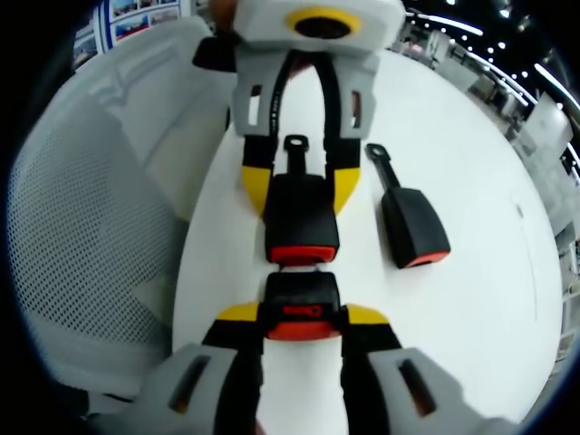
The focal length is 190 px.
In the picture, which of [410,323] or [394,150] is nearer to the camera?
[410,323]

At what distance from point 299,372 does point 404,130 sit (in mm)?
350

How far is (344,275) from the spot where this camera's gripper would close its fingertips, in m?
0.043

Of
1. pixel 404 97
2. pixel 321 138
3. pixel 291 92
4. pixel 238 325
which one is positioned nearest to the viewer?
pixel 238 325

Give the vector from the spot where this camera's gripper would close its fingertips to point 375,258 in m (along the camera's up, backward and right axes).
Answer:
(0.031, -0.025, 0.063)

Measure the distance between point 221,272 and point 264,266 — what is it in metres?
0.035

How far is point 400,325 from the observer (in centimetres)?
12.3

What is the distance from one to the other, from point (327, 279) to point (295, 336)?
43 mm

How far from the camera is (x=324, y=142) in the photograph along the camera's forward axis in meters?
0.136

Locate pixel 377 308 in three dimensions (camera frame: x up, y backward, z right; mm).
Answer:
(-68, -130, 64)

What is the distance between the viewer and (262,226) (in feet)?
0.525

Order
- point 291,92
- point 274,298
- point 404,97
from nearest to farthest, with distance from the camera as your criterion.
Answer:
point 274,298 → point 291,92 → point 404,97

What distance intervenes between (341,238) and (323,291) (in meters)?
0.056

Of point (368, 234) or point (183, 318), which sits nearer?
point (183, 318)

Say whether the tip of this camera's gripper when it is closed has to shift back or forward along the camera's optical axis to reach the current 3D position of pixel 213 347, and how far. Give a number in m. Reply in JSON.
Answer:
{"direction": "back", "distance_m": 0.068}

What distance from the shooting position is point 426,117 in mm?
304

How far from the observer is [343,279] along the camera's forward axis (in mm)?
141

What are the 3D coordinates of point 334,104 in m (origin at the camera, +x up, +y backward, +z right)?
(0.080, -0.112, 0.026)

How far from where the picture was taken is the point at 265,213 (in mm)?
154

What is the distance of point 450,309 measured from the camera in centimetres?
12.6

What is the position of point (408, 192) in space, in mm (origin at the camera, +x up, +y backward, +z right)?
(28, -157, 105)

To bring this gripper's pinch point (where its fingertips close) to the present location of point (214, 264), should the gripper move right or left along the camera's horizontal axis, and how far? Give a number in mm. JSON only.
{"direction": "left", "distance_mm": 70}

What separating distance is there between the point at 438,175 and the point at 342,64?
212 millimetres

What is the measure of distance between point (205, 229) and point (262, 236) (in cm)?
5.2

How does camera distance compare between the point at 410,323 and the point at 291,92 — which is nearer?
the point at 410,323

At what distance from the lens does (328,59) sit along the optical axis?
8.7cm

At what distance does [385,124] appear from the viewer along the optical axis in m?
0.255
